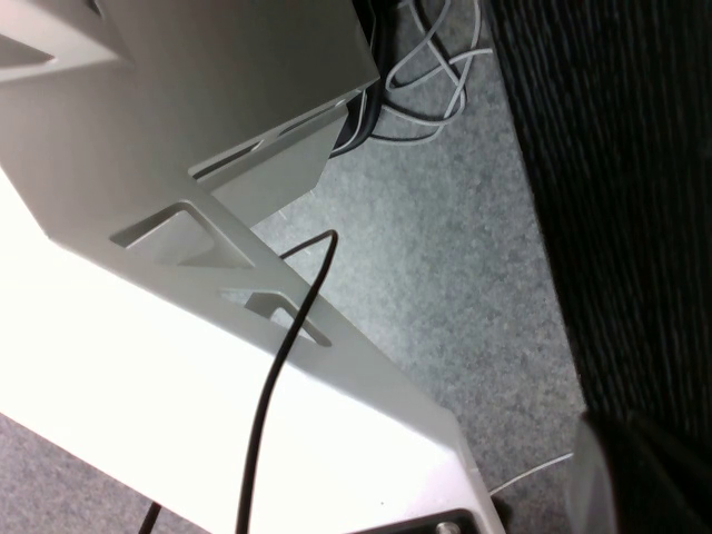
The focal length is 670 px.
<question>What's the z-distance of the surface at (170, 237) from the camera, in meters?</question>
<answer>0.364 meters</answer>
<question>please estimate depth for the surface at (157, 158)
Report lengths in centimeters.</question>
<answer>38.6 centimeters</answer>
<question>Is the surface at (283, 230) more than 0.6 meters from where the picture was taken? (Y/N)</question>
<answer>Y</answer>
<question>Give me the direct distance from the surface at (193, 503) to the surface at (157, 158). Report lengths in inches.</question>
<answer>7.6 inches</answer>
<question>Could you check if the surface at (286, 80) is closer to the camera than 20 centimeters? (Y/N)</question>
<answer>N</answer>
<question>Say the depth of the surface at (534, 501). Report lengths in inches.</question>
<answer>45.5 inches</answer>
